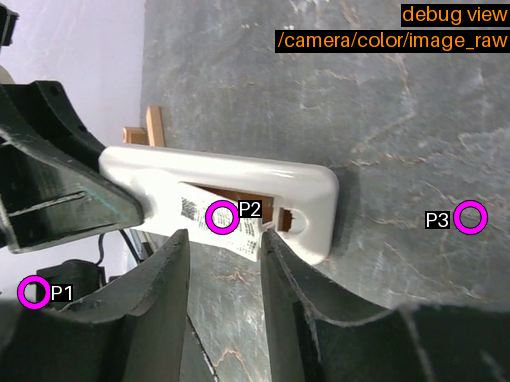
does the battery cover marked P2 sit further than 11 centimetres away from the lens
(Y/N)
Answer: Y
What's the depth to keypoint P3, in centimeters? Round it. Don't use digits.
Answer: Thirteen centimetres
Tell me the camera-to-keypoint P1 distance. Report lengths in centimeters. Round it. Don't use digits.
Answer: Forty-one centimetres
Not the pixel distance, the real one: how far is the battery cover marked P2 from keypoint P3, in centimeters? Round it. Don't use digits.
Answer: Ten centimetres
